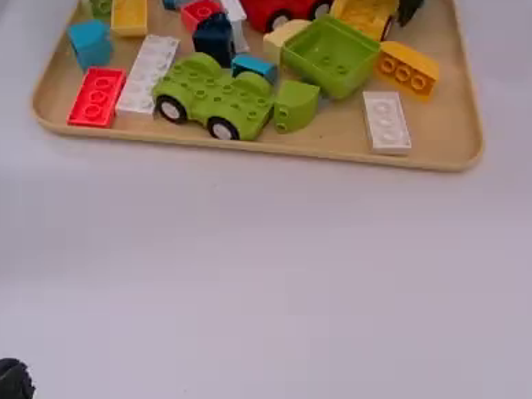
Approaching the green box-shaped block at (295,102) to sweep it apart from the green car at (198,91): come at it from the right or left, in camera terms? left
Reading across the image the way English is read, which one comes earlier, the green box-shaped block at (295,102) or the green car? the green car
